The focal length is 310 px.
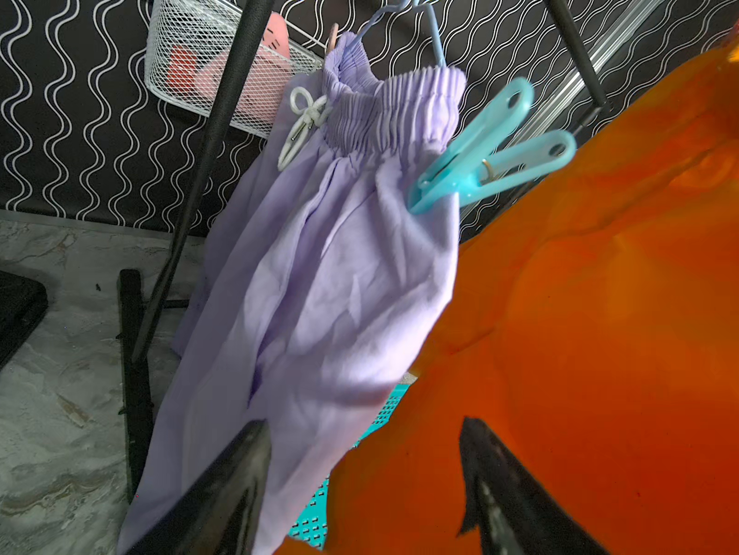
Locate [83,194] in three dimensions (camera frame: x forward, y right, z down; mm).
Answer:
(510, -476, -131)

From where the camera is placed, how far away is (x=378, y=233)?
6.62 inches

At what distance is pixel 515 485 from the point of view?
7.1 cm

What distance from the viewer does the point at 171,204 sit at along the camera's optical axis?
0.58 m

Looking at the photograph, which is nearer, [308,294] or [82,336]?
[308,294]

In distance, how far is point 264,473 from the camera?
0.303ft

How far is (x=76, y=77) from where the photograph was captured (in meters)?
0.40

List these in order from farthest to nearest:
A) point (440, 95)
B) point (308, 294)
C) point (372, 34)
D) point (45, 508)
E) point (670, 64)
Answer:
1. point (670, 64)
2. point (372, 34)
3. point (45, 508)
4. point (440, 95)
5. point (308, 294)

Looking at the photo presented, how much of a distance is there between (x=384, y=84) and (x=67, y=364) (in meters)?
0.50

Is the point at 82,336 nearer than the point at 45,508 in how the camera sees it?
No

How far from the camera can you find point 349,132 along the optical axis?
0.21 m

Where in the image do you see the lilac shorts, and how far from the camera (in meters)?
[325,289], 0.153 meters

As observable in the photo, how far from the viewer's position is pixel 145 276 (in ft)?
1.73

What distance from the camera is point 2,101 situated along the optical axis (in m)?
0.39

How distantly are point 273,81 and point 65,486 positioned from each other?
488 millimetres

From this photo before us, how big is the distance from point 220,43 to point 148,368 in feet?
1.36

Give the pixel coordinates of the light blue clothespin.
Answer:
(488, 153)

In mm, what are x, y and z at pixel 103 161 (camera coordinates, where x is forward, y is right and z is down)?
(486, -424, -173)

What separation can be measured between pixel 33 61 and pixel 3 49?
2.5 centimetres
